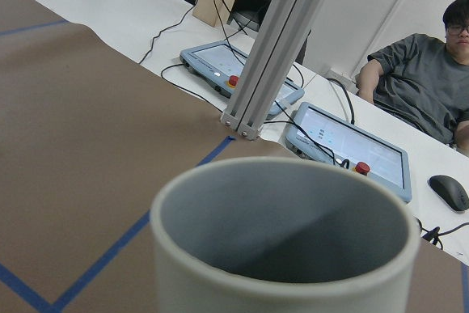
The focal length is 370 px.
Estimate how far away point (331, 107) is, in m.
1.091
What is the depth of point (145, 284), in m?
0.363
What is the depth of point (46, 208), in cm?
38.9
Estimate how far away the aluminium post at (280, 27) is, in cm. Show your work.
Actual size ≈ 6.3 cm
Edge pixels: (264, 19), (305, 39)
Size in pixels = √((305 - 264)² + (39 - 19)²) = 46 px
Distance from the camera = focal length · actual size / size in pixels = 370 · 6.3 / 46 = 50.7 cm
